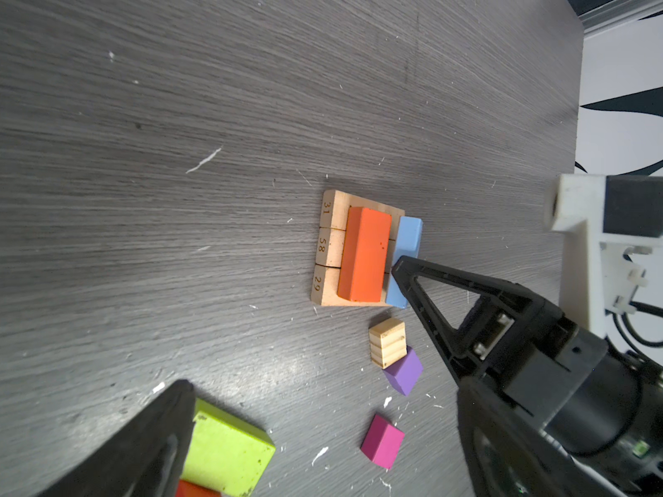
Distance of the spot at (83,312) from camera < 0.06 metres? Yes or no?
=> No.
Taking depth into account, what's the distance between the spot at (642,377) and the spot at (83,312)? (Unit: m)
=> 0.268 metres.
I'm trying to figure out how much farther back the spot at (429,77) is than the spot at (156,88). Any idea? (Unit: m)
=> 0.133 metres.
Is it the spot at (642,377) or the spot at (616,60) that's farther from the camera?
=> The spot at (616,60).
